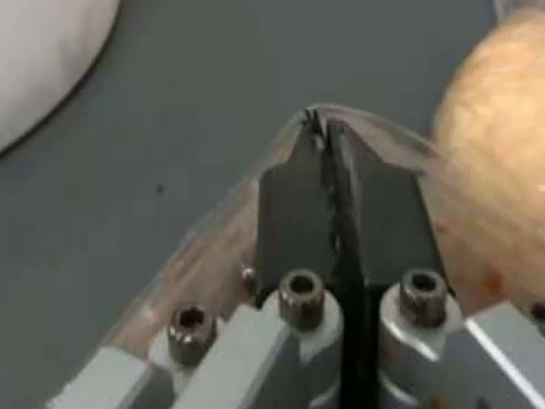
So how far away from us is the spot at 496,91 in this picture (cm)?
15.8 centimetres
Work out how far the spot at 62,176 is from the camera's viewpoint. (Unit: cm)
22.7 centimetres
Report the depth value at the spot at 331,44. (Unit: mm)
254 millimetres
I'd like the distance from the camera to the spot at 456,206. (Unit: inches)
6.2 inches
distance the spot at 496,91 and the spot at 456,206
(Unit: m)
0.028 metres
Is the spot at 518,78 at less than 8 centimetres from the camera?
no
